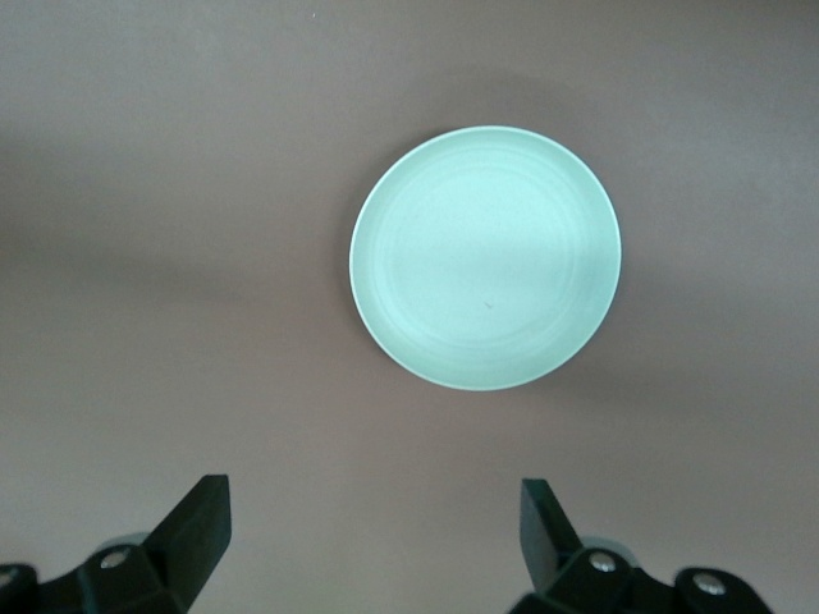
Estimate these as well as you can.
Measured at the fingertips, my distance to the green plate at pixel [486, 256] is 11 inches.
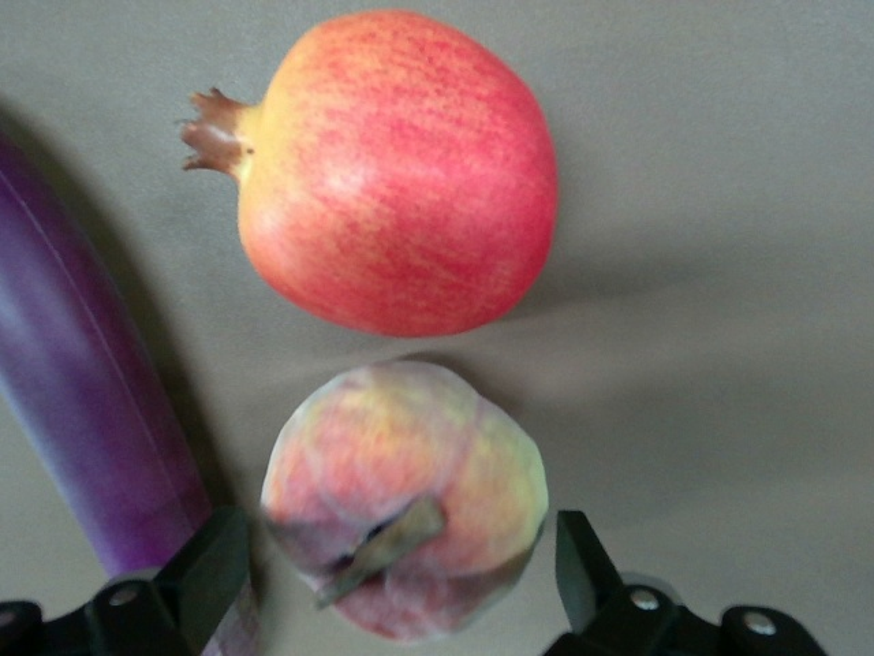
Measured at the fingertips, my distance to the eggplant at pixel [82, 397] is 4 inches.
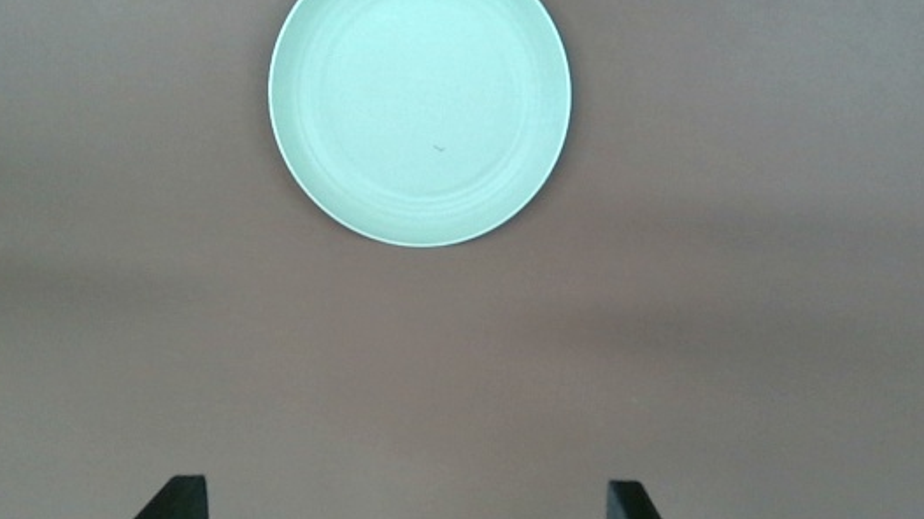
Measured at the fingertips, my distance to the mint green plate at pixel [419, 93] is 16 inches.
